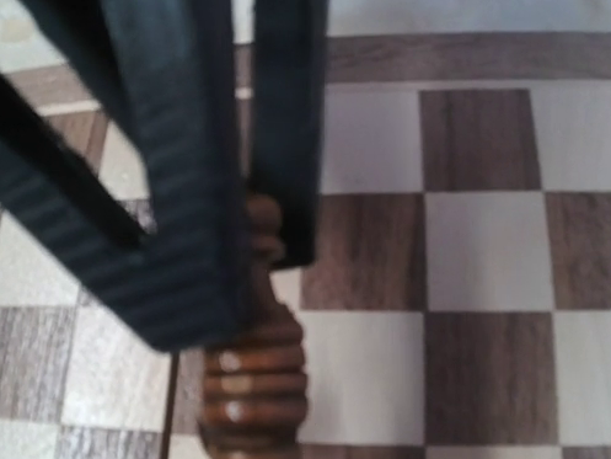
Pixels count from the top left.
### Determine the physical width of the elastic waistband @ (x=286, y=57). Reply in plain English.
No elastic waistband in view, so I can't say.

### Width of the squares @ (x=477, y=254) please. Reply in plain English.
The width of the squares @ (x=477, y=254) is 30 millimetres.

